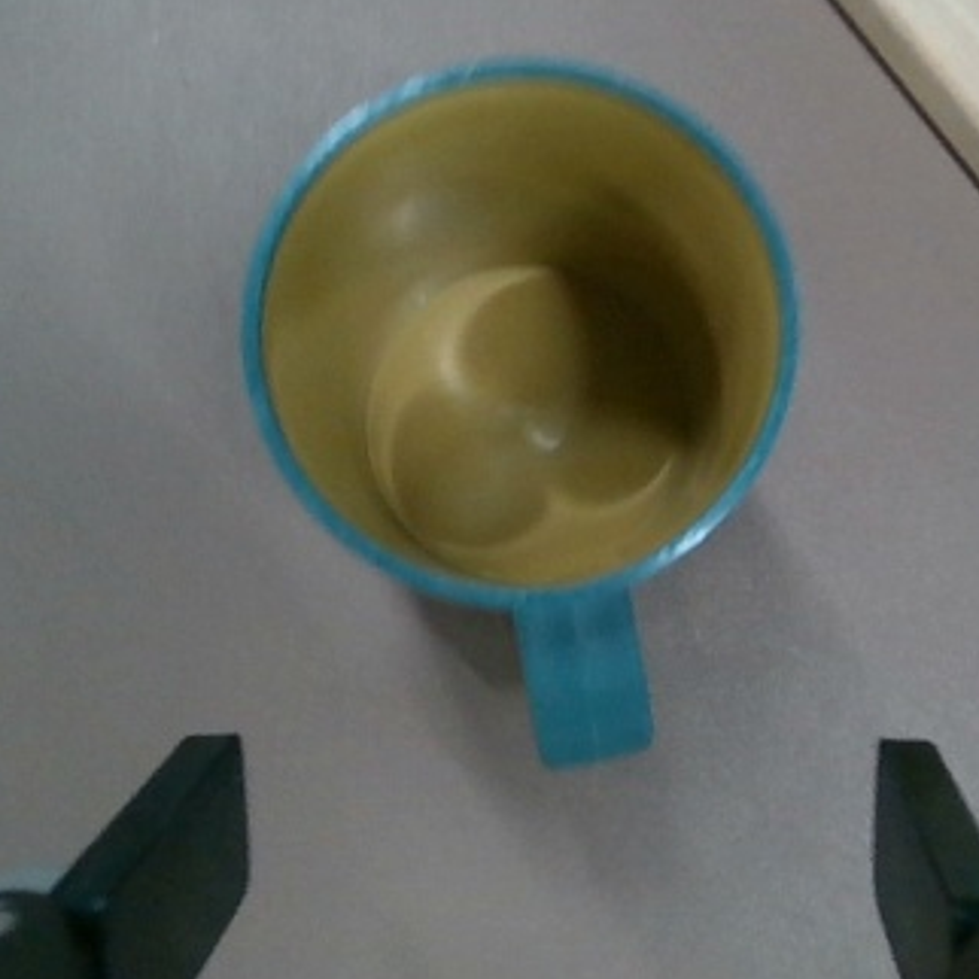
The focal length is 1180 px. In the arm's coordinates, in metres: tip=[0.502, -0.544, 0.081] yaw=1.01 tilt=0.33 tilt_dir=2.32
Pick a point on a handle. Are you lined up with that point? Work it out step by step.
Handle: at (585, 679)
Going straight down, the gripper lands at: (549, 760)
Gap right in the image ≈ 0.004 m
Gap up in the image ≈ 0.018 m
Image right, in the arm's axes = (cos(yaw), sin(yaw)) = (cos(1.01), sin(1.01)) = (0.532, 0.847)
Image up, in the arm's axes = (-sin(yaw), cos(yaw)) = (-0.847, 0.532)
Move = gap right × image right + gap up × image up = 0.004 × (0.532, 0.847) + 0.018 × (-0.847, 0.532) = (-0.013, 0.013) m
New position = tip + move = (0.502, -0.544) + (-0.013, 0.013) = (0.489, -0.531) m
Distance to move = √((-0.013)² + 0.013²) = 0.018 m
Lined up (within 0.02 m)? 0.018 < 0.02, so yes
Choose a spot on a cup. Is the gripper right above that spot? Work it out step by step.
Cup: at (524, 311)
Going straight down, the gripper lands at: (549, 760)
Gap right in the image ≈ -0.006 m
Gap up in the image ≈ 0.099 m
Image right, in the arm's axes = (cos(yaw), sin(yaw)) = (cos(1.01), sin(1.01)) = (0.532, 0.847)
Image up, in the arm's axes = (-sin(yaw), cos(yaw)) = (-0.847, 0.532)
Move = gap right × image right + gap up × image up = -0.006 × (0.532, 0.847) + 0.099 × (-0.847, 0.532) = (-0.087, 0.048) m
New position = tip + move = (0.502, -0.544) + (-0.087, 0.048) = (0.415, -0.496) m
Distance to move = √((-0.087)² + 0.048²) = 0.099 m
Lined up (within 0.02 m)? 0.099 ≥ 0.02, so no
